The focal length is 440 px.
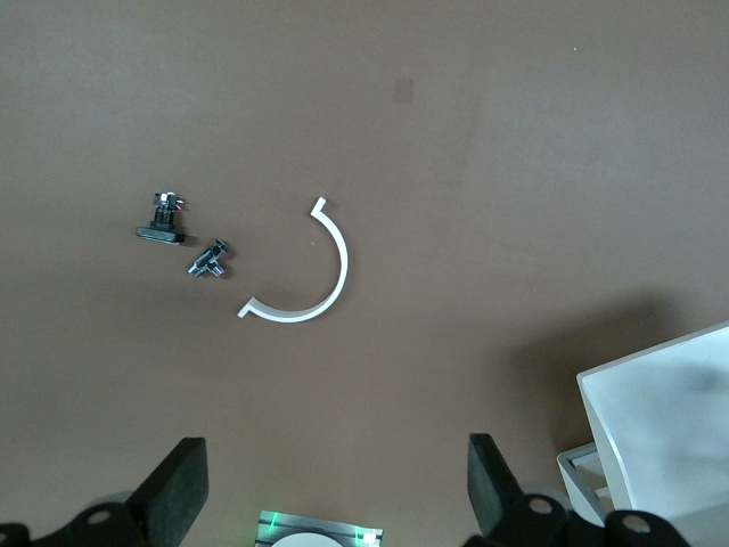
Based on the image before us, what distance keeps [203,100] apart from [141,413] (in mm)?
451

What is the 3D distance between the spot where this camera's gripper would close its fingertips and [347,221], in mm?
442

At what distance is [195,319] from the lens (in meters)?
0.61

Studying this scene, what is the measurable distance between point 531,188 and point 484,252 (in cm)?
10.1

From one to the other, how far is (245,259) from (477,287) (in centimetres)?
31.8

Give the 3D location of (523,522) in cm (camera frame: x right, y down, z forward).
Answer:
(3.5, 5.5, 9.9)

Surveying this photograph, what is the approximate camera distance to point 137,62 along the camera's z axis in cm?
53.9

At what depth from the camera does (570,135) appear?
55.8cm

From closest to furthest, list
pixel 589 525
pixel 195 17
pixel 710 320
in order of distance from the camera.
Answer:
1. pixel 589 525
2. pixel 195 17
3. pixel 710 320

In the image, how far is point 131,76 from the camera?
0.54 m

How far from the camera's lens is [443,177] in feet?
1.87

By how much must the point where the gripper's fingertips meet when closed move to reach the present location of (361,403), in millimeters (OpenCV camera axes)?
(1, 121, 479)

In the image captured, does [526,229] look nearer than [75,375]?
Yes

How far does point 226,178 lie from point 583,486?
62.8 centimetres

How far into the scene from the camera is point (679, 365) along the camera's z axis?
0.46 metres

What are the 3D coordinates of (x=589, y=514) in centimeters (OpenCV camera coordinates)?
(28.9, 30.8, 57.1)

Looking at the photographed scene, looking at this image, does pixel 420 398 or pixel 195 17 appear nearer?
pixel 195 17

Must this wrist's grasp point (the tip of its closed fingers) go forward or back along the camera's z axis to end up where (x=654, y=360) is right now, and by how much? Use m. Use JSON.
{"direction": "forward", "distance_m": 0.299}

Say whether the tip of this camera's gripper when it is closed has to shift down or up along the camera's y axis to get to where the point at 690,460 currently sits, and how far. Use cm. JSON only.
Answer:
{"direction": "down", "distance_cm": 13.2}

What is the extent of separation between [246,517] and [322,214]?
1.608ft

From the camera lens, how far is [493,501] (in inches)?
4.63

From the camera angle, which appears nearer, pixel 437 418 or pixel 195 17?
pixel 195 17

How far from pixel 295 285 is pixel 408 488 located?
0.36 m

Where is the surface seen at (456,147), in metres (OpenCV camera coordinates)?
(0.112, -0.167, 0.562)

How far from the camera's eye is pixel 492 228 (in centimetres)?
58.5

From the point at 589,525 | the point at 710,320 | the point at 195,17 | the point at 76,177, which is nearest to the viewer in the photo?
the point at 589,525

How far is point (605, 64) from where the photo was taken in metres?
0.54
